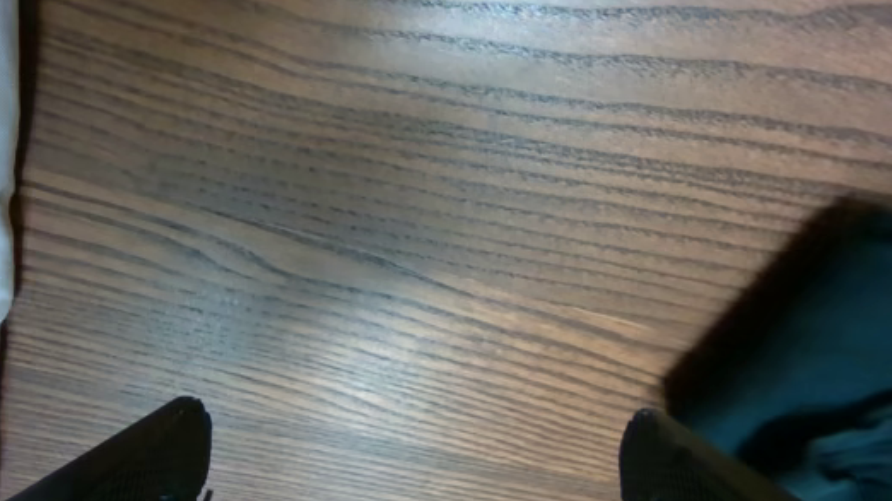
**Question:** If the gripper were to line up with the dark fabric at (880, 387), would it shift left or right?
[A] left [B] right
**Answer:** B

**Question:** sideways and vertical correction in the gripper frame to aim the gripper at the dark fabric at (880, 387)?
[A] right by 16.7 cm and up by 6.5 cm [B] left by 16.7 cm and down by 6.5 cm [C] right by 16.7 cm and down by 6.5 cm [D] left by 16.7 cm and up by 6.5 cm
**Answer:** C

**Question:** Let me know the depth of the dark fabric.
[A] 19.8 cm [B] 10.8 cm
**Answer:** A

